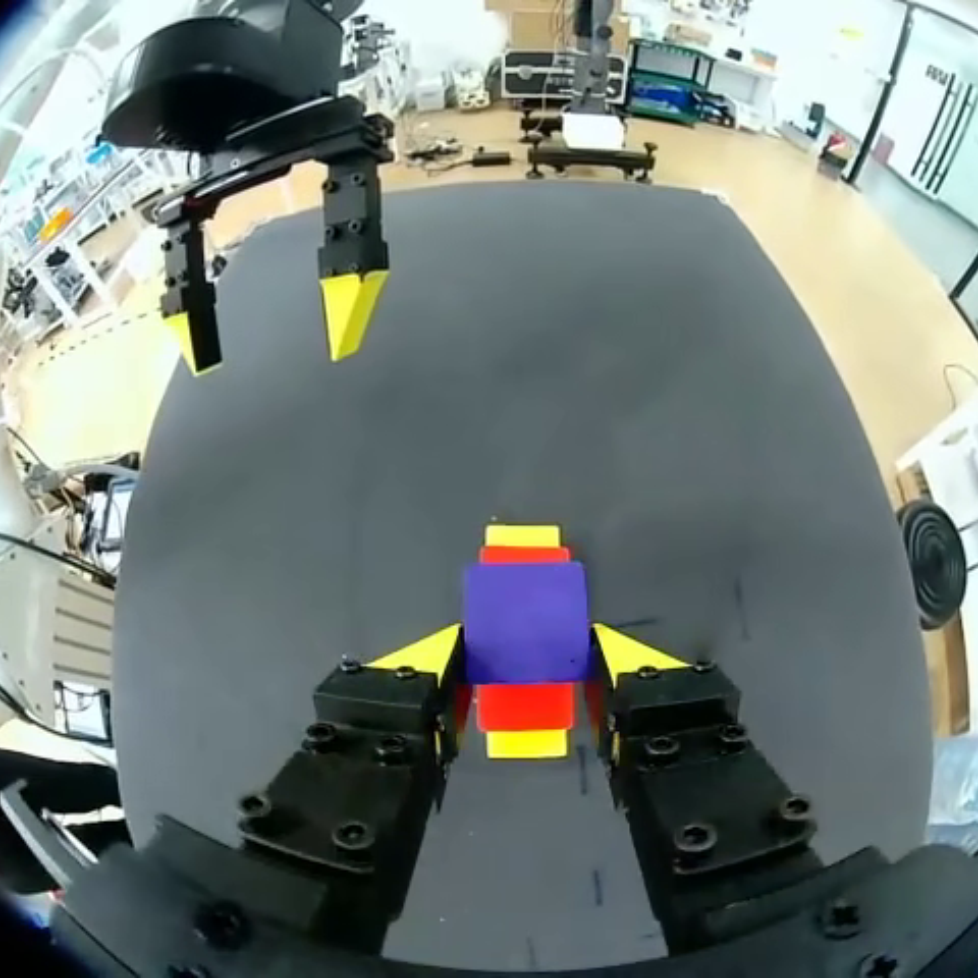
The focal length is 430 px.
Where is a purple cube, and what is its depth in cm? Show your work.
Pixel: (522, 610)
Edge pixels: (463, 625), (587, 621)
Size in pixels = √((587 − 463)² + (625 − 621)²) = 124 px
Actual size ≈ 2.9 cm
Distance from the camera = focal length × actual size / size in pixels = 430 × 2.9 / 124 = 10.1 cm
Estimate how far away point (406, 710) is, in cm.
6.7
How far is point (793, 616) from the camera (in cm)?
24.6
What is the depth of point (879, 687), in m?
0.218
